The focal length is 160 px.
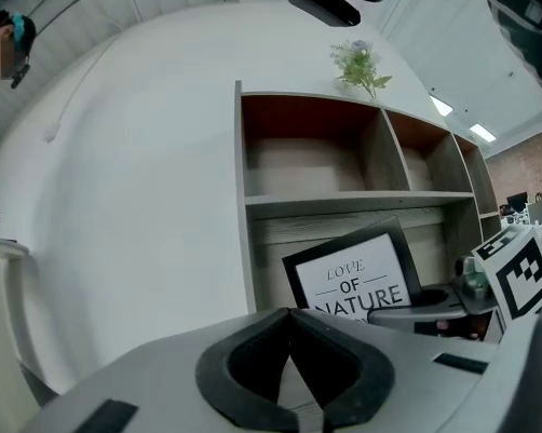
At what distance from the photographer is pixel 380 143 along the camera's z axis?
0.323 m

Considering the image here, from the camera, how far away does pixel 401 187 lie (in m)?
0.280

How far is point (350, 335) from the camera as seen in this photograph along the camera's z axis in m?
0.060

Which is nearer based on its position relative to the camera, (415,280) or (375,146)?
(415,280)

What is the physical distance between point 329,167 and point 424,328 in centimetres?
38.8

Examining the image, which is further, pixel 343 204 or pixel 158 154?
pixel 158 154

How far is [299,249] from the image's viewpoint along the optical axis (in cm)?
35.7

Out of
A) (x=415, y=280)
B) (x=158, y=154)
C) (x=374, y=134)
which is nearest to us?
(x=415, y=280)

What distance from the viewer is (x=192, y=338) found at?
0.213 feet

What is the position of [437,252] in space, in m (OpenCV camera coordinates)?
(0.544, 0.106, 0.369)

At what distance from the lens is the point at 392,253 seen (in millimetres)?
147

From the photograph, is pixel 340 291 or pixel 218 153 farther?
pixel 218 153

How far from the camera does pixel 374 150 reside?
35.0cm

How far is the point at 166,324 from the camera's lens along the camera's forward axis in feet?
1.066

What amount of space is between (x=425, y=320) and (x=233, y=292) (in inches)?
13.77

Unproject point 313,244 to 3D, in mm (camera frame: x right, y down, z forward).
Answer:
(97, 64, 358)

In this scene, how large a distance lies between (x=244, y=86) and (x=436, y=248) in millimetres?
826

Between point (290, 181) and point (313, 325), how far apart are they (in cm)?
34.4

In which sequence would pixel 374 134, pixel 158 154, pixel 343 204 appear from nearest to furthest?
pixel 343 204
pixel 374 134
pixel 158 154

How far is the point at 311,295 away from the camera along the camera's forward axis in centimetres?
18.9

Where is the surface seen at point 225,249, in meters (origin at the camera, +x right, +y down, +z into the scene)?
(-0.106, 0.076, 0.366)

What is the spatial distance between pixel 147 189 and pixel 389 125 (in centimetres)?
61.7

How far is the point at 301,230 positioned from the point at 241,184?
17.9 cm
